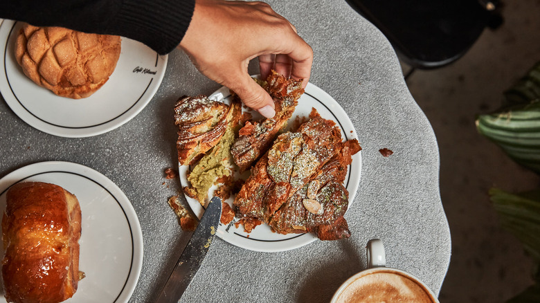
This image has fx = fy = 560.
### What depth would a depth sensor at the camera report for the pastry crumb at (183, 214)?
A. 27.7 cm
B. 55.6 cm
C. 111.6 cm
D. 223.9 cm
B

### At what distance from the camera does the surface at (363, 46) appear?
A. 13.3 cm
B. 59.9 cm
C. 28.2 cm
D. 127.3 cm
B

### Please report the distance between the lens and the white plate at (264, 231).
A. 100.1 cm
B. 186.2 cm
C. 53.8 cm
C

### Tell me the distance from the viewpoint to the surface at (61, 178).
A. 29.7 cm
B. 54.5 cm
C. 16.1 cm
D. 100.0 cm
B

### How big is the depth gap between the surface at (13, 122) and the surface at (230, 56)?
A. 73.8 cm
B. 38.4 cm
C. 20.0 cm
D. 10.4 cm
D

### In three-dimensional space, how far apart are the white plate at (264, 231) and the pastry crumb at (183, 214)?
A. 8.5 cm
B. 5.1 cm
A

